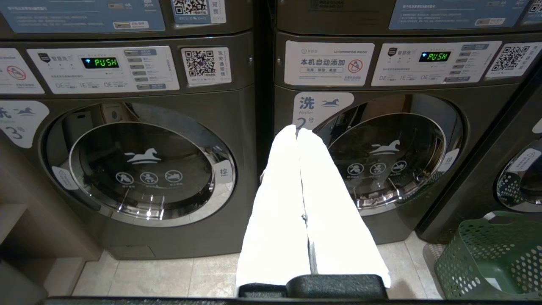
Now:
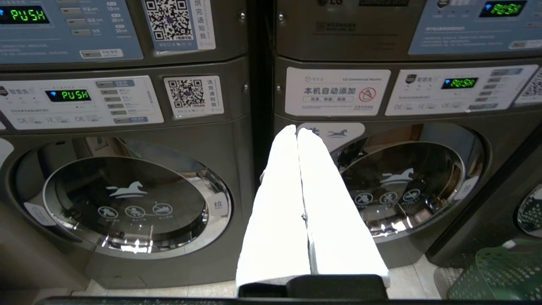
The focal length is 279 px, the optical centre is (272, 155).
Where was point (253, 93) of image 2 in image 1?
[256, 65]
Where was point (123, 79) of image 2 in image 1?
[147, 49]
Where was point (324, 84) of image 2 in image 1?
[318, 56]
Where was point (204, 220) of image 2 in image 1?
[210, 188]
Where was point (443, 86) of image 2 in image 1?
[420, 59]
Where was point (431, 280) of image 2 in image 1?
[420, 254]
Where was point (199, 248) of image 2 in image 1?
[205, 216]
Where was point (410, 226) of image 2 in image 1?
[400, 198]
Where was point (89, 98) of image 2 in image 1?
[117, 65]
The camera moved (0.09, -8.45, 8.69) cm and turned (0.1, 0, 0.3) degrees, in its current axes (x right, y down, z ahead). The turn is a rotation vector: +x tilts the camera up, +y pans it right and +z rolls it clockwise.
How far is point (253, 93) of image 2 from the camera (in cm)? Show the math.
Match in image 1: (256, 65)
Lens distortion: small
With the camera's turn undone = (256, 65) rotated by (-0.1, 0, -0.3) degrees = (256, 66)
Disparity in y = 66 - 93 = -27 px
Pixels from centre = 66 - 155 = -89 px
Depth = (focal length * move down - pixels from centre * move ahead) / disparity = (279 * (-8.45) - (-89) * 8.69) / (-27) = (-2357.55 - (-773.41)) / (-27) = -1584.14 / (-27) = 58.7 cm
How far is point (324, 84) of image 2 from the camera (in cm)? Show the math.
Match in image 1: (318, 56)
Lens distortion: small
With the camera's turn undone = (318, 56) rotated by (-0.1, 0, -0.3) degrees = (317, 56)
Disparity in y = 56 - 84 = -28 px
Pixels from centre = 56 - 155 = -99 px
Depth = (focal length * move down - pixels from centre * move ahead) / disparity = (279 * (-8.45) - (-99) * 8.69) / (-28) = (-2357.55 - (-860.31)) / (-28) = -1497.24 / (-28) = 53.5 cm
